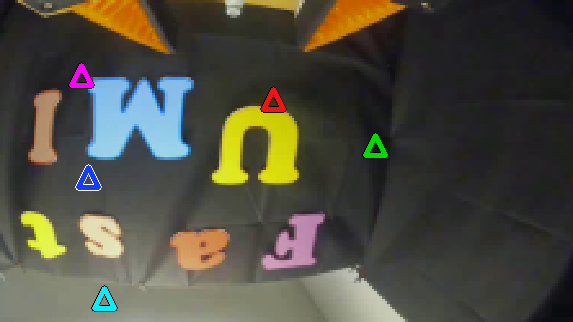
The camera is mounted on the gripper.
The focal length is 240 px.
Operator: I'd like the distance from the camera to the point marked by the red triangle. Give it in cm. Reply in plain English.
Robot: I'd estimate 75.0 cm.
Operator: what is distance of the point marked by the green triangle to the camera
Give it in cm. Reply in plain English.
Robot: Its depth is about 93.2 cm.
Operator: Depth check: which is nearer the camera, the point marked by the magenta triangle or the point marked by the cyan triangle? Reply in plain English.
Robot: The point marked by the magenta triangle is closest.
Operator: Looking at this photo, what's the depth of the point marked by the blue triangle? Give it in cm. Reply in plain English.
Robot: Approximately 59.9 cm.
